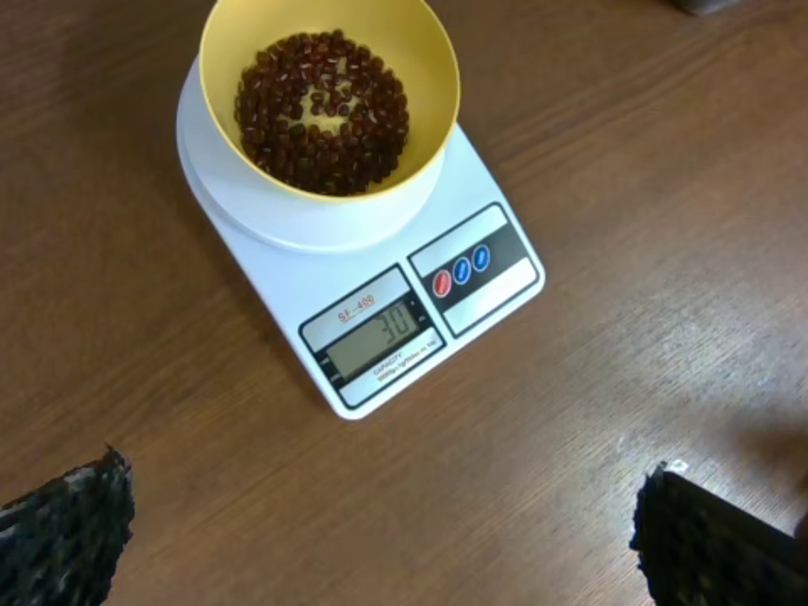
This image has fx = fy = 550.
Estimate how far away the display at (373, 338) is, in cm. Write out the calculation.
Real size ≈ 5.1 cm
Edge pixels: (336, 364), (410, 314)
Apparent size = sqrt((410 - 336)^2 + (364 - 314)^2) = 89 px
Distance = focal length * real size / apparent size = 550 * 5.1 / 89 = 31.5 cm
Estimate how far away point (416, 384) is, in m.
0.328
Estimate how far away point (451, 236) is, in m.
0.319
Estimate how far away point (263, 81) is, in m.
0.279
